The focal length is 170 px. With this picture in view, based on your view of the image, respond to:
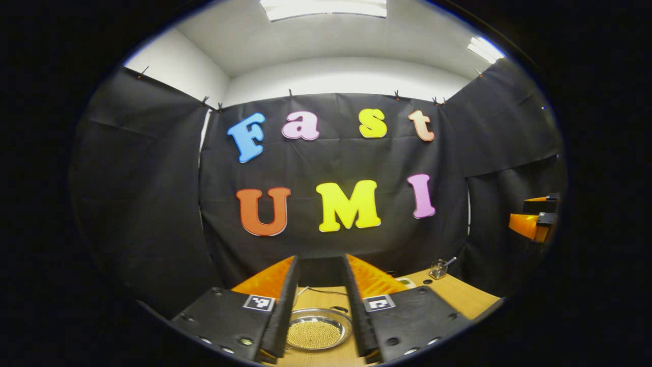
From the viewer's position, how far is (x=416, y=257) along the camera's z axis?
79.6 cm

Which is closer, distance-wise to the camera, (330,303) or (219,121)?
(330,303)

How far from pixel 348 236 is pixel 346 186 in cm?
30.5

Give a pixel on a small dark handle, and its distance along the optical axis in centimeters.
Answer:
(338, 308), 48.8 centimeters

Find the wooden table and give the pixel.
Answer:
(458, 295)

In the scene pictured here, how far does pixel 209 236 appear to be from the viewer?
0.78m

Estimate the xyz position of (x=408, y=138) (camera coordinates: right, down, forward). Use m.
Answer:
(0.524, -0.334, 0.873)

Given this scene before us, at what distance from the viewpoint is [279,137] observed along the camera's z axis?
0.88 meters

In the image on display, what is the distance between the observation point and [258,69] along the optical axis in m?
1.35

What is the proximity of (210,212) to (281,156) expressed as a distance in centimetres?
59.0

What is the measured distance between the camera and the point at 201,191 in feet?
2.66

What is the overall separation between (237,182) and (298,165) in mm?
372

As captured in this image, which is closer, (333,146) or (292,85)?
(333,146)

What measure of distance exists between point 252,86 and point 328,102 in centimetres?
105.3

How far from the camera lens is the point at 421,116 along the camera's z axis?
34.84 inches

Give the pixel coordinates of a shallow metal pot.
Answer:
(318, 331)

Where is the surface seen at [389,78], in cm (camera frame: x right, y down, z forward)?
(57.2, -107.0, 104.5)

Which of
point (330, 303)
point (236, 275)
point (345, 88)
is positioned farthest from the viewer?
point (345, 88)

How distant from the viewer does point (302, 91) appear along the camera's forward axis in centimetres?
121.6

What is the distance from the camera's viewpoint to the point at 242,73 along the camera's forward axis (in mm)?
1343
